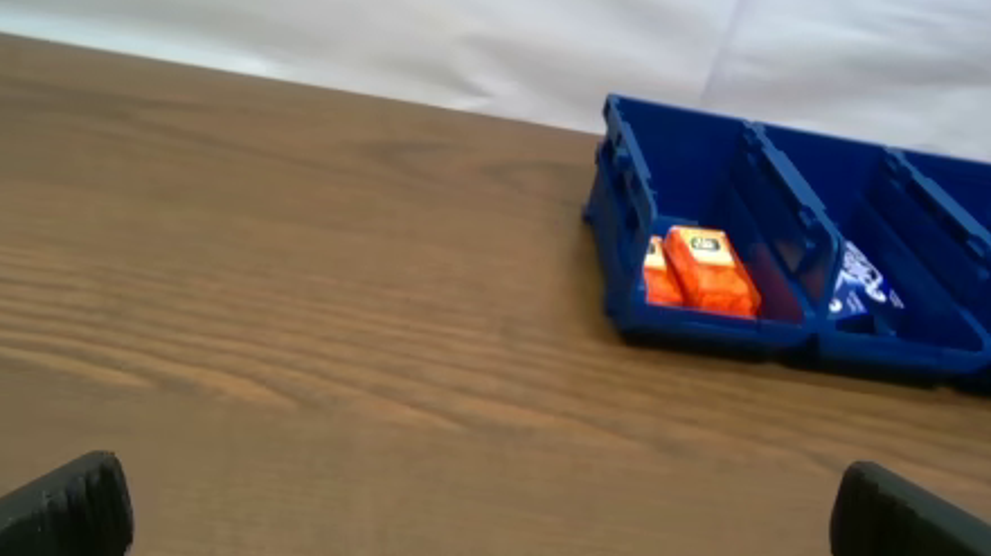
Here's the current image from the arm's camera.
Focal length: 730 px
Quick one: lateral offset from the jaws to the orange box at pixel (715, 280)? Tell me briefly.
From here, 11.9 cm to the right.
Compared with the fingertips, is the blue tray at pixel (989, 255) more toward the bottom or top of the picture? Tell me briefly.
The blue tray at pixel (989, 255) is closer to the top edge than the fingertips.
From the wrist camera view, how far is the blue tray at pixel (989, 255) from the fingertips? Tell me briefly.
39.4 cm from the fingertips.
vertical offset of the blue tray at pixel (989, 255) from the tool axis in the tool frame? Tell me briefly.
Shift 10.4 cm down.
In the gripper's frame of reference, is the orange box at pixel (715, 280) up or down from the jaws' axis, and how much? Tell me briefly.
Shift 12.7 cm down.
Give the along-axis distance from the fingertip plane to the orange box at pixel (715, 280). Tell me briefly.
28.6 cm from the fingertips.
